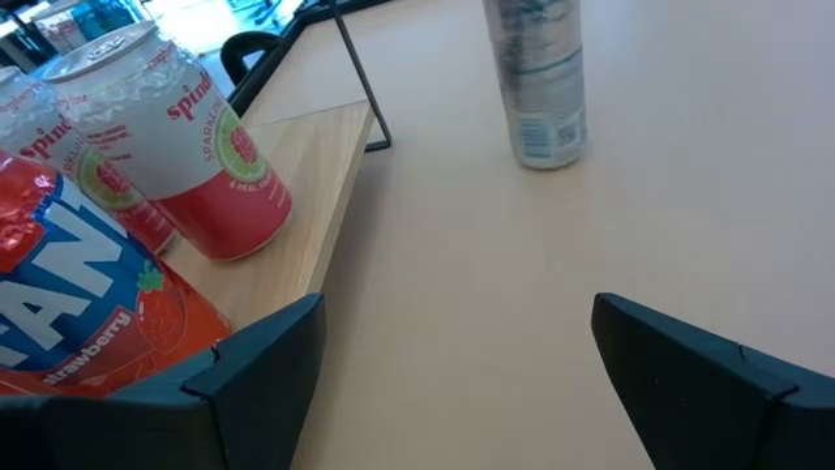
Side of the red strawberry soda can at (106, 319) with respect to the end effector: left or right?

It's left for the red strawberry soda can at (106, 319).

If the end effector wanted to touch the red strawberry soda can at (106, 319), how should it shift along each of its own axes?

Measured from the fingertips in the gripper's own frame, the red strawberry soda can at (106, 319) lies 4.8 inches to the left, 0.9 inches down and 1.3 inches forward.

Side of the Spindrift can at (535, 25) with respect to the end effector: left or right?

It's right for the Spindrift can at (535, 25).

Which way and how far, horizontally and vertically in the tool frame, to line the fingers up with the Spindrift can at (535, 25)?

Aligning the claw with the Spindrift can at (535, 25) in the gripper frame takes 2.1 inches to the right and 3.5 inches up.

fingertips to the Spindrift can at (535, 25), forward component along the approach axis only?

6.6 inches more.

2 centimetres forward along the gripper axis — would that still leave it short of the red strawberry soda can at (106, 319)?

Yes

